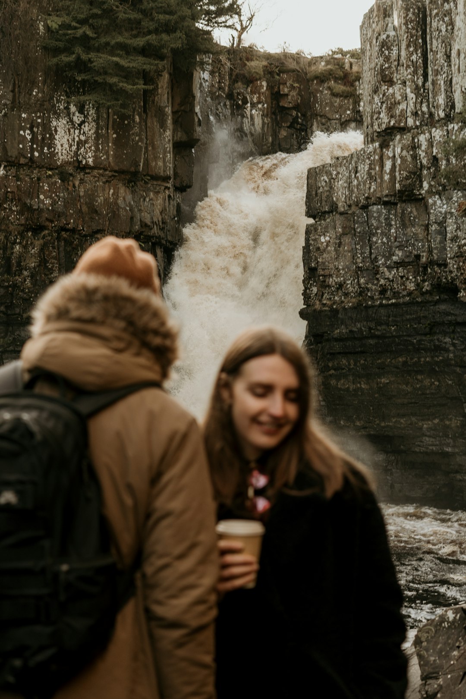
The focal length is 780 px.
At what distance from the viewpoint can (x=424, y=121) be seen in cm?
1561

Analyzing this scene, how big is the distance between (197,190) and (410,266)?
953 centimetres

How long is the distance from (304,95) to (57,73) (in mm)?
10385

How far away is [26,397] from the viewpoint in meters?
1.88

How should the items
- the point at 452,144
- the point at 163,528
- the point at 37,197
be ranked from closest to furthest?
the point at 163,528 < the point at 452,144 < the point at 37,197

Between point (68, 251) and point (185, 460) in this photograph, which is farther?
point (68, 251)

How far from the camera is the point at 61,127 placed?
18609 millimetres

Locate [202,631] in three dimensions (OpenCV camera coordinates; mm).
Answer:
(-75, 694, 1914)

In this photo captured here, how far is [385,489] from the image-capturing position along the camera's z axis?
53.5 ft

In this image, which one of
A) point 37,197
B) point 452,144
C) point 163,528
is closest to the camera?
point 163,528

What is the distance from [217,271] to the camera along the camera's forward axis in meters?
20.7

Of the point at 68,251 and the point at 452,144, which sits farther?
the point at 68,251

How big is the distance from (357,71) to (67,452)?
2721 centimetres

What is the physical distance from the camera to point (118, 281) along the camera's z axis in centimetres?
221

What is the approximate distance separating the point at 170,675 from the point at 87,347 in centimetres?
84

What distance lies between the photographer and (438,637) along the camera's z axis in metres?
5.09

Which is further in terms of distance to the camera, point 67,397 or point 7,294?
point 7,294

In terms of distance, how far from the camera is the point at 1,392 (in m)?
2.04

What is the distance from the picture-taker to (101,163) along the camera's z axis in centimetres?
1891

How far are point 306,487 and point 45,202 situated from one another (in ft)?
56.9

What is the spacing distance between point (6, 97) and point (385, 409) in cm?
1129

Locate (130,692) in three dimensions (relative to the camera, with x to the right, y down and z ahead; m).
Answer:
(-0.25, 0.83, 1.88)

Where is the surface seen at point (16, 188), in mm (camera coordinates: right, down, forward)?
(-5093, -3783, 18297)
